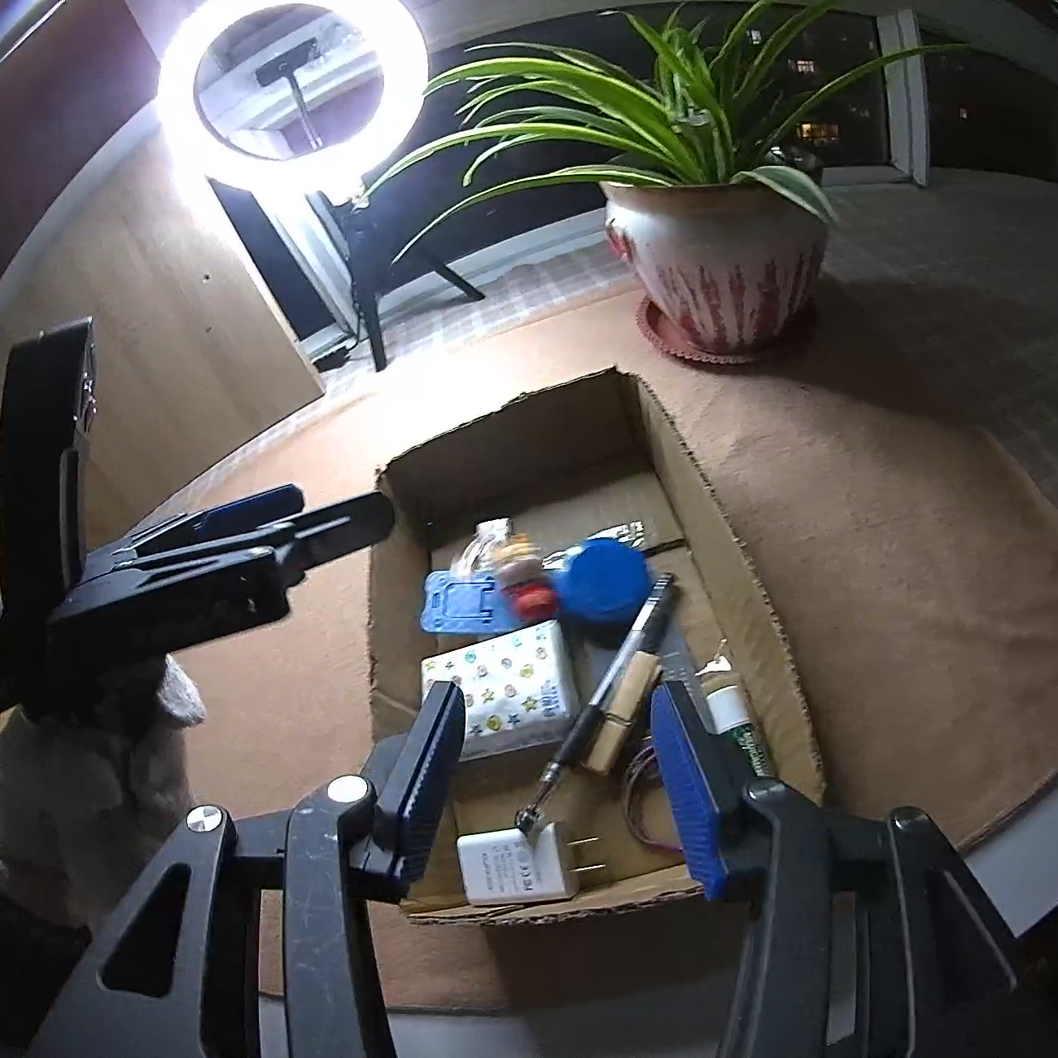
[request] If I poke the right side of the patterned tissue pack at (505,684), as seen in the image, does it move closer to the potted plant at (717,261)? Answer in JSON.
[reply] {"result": "no"}
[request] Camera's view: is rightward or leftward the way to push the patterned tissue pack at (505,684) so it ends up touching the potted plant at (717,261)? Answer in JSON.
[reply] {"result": "rightward"}
